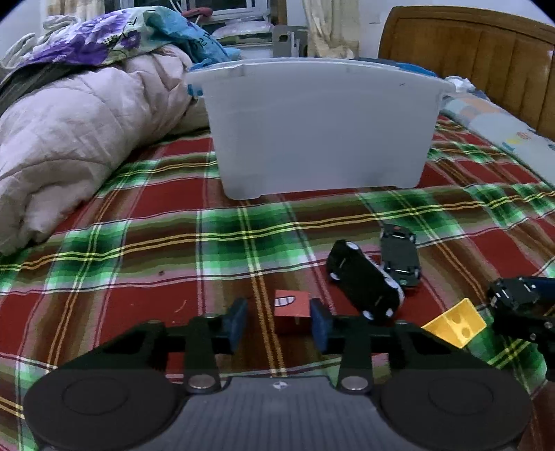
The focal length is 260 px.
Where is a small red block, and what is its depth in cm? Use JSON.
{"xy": [292, 309], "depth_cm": 14.2}
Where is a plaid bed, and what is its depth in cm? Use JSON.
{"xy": [139, 250], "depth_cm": 20.8}
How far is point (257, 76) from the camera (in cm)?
17.4
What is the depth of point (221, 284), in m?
0.18
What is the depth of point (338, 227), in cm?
22.5
